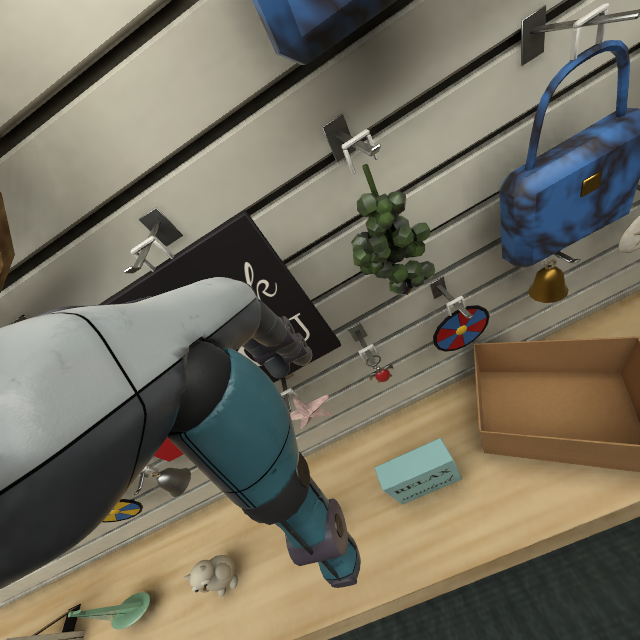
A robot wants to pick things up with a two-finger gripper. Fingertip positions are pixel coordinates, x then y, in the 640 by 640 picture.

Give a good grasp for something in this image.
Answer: [[199, 599], [209, 554]]

